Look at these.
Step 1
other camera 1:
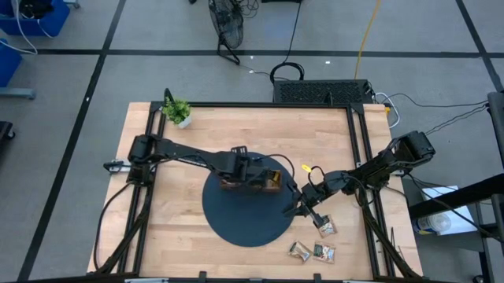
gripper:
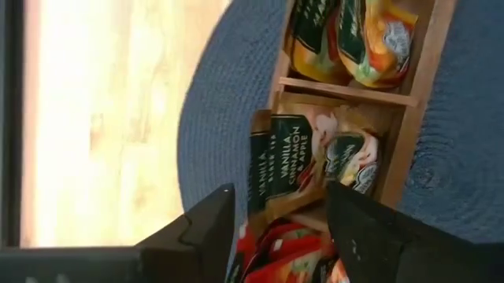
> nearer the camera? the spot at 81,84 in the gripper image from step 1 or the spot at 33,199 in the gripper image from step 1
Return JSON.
{"value": "spot at 81,84 in the gripper image from step 1"}
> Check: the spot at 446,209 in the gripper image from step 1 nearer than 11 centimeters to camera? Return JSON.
{"value": false}
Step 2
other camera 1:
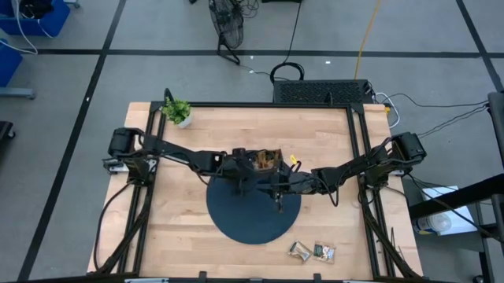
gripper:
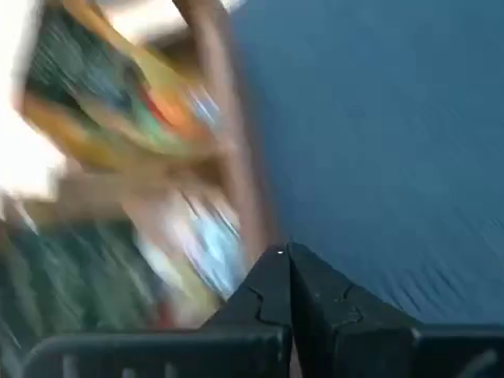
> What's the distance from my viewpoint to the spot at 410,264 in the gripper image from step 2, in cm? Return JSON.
{"value_cm": 13.0}
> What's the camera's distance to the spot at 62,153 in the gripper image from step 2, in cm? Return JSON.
{"value_cm": 18.8}
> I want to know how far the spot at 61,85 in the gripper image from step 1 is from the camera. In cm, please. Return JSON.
{"value_cm": 27.4}
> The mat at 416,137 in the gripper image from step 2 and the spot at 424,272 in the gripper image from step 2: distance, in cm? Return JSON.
{"value_cm": 5.5}
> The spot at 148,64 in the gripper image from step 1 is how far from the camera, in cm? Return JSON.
{"value_cm": 23.1}
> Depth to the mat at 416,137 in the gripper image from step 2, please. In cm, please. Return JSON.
{"value_cm": 14.2}
